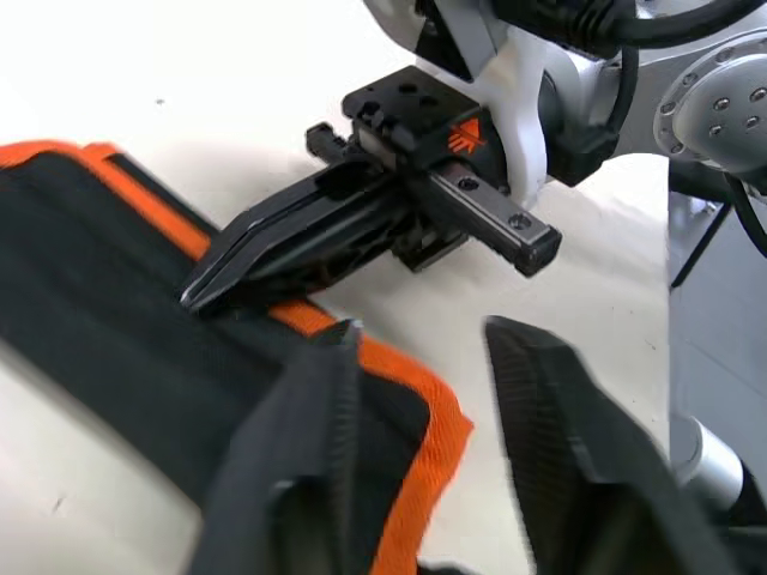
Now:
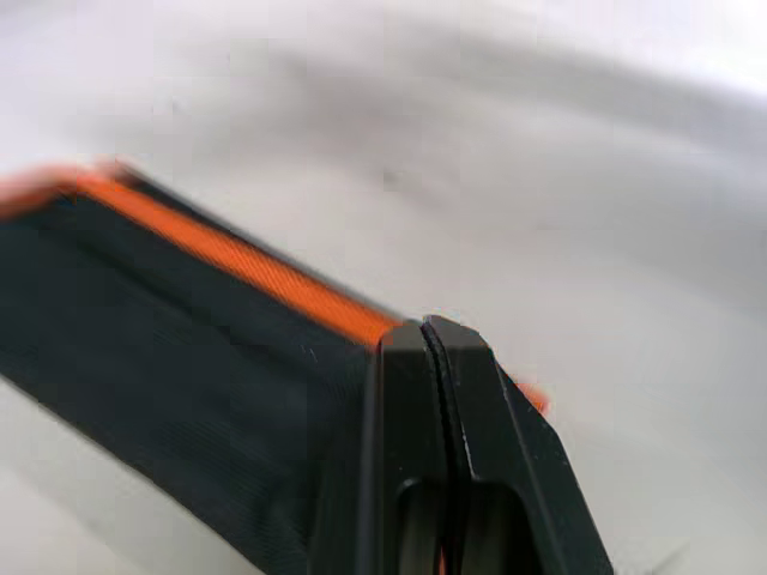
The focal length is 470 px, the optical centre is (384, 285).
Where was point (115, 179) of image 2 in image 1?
[108, 153]
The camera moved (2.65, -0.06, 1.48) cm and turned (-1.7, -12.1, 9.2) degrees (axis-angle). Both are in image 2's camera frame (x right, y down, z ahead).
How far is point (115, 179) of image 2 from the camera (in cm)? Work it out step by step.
Same point in image 1: (108, 153)
Lens distortion: small
With the camera's turn undone = (108, 153) rotated by (1.7, 12.1, -9.2) degrees = (210, 186)
Shift in x = 210 - 115 = 95 px
Pixels from centre = 210 - 384 = -174 px
Depth = (focal length * move right - pixels from centre * move ahead) / shift = (470 * 2.65 - (-174) * 1.48) / 95 = (1245.5 - (-257.52)) / 95 = 1503.02 / 95 = 15.8 cm
